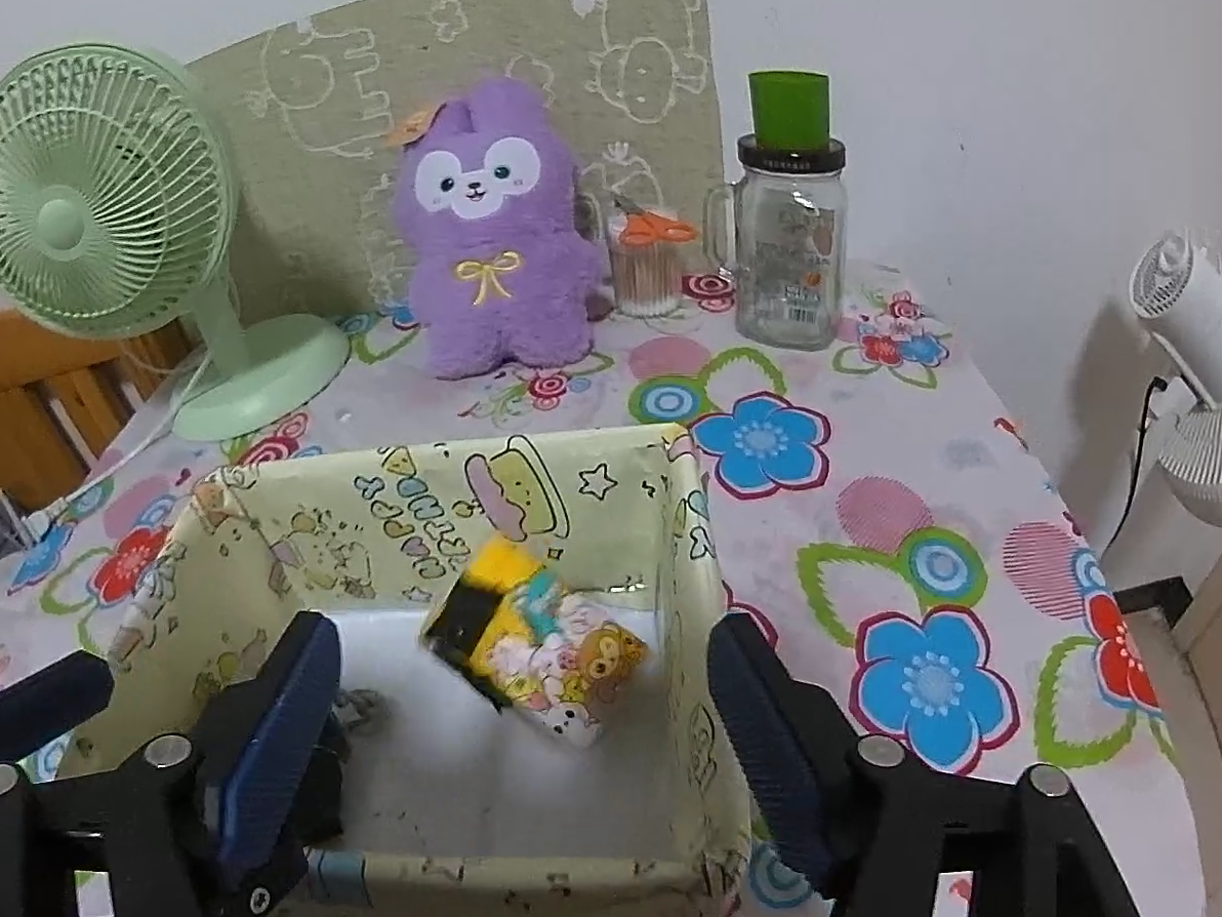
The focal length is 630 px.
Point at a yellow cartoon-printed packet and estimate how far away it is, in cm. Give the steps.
Pixel: (529, 643)
Edges: (455, 585), (613, 706)
Size in the image = √((613 - 455)² + (706 - 585)²) = 199 px
Physical size ≈ 7.6 cm
Distance from the camera = focal length × physical size / size in the image = 630 × 7.6 / 199 = 24.1 cm
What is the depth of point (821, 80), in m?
0.297
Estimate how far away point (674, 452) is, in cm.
20.5
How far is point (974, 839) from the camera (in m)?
0.055
